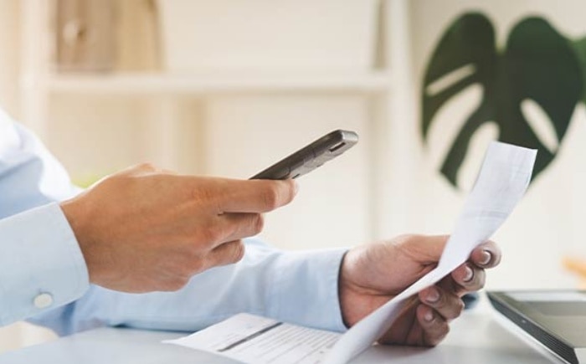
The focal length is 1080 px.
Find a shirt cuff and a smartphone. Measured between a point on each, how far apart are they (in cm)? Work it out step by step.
Shirt cuff: pixel (308, 289), depth ≈ 107.5 cm
Smartphone: pixel (310, 156), depth ≈ 87.5 cm
Offset across the image ≈ 12.9 cm
Depth offset = 107.5 - 87.5 = 20.0 cm
Total distance = sqrt(offset across the image^2 + depth offset^2) = sqrt(12.9^2 + 20.0^2) = 23.8 cm
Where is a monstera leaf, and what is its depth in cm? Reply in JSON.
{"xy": [504, 83], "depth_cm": 181.8}
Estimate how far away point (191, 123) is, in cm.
197.6
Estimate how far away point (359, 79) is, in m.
1.704
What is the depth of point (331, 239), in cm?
177.7
